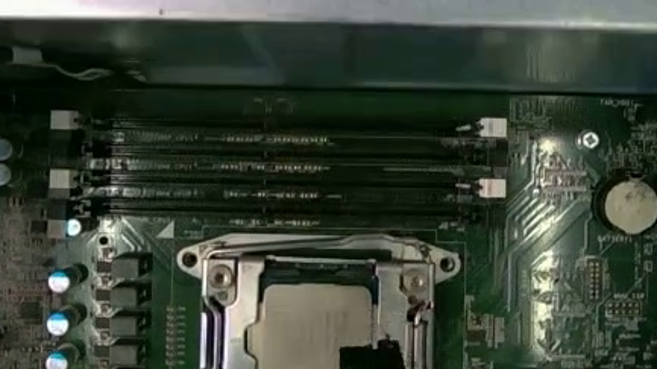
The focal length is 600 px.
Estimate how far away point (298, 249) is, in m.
0.218
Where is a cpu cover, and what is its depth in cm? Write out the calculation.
Location: (220, 321)
Endpoints: (200, 330), (430, 332)
Apparent span = √((430 − 200)² + (332 − 330)²) = 230 px
True span ≈ 8.2 cm
Distance = focal length × true span ÷ apparent span = 600 × 8.2 ÷ 230 = 21.4 cm
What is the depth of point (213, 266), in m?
0.214
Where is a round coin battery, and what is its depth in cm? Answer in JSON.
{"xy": [628, 207], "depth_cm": 21.6}
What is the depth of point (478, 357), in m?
0.220
